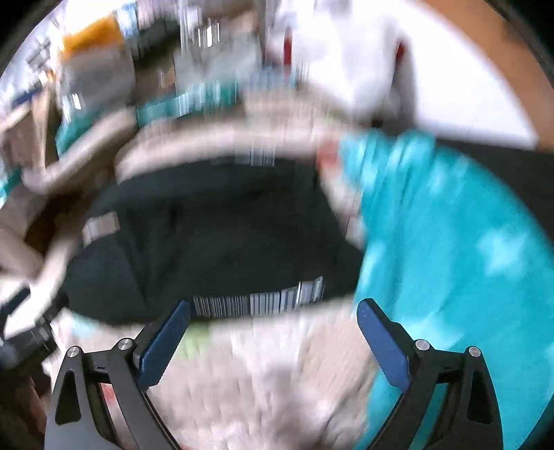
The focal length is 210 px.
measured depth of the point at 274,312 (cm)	23.3
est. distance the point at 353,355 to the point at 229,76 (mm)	854
